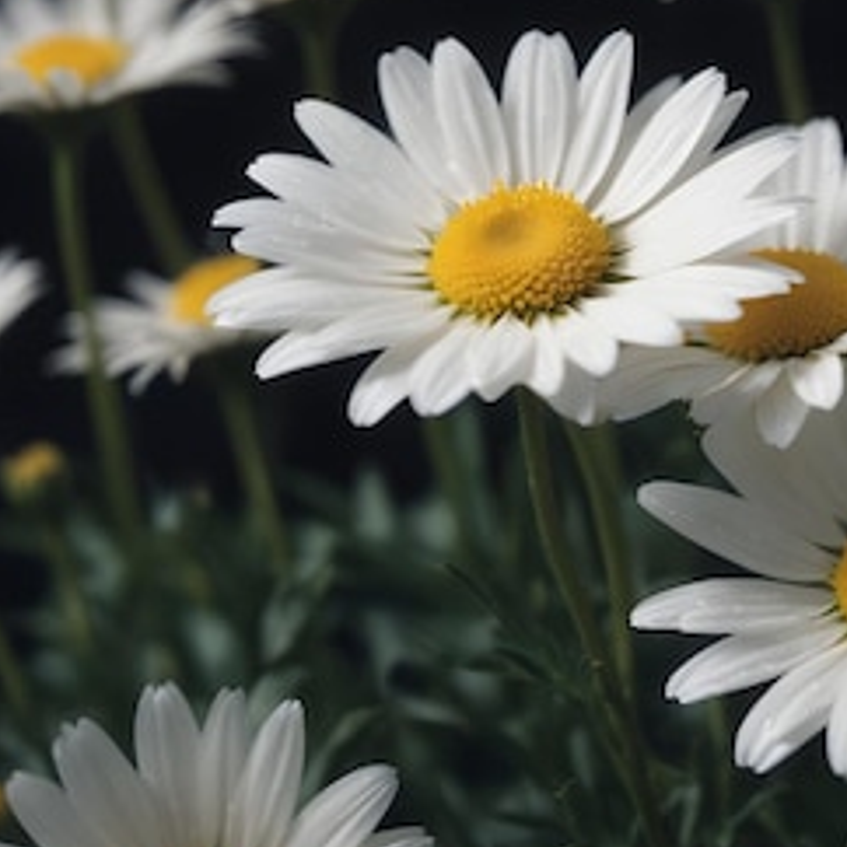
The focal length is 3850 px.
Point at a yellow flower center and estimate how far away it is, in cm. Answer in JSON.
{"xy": [519, 253], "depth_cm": 35.1}
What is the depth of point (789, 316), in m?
0.355
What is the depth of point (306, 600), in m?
0.426
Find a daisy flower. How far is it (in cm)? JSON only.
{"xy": [498, 229], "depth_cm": 35.5}
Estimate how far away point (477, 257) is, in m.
0.351
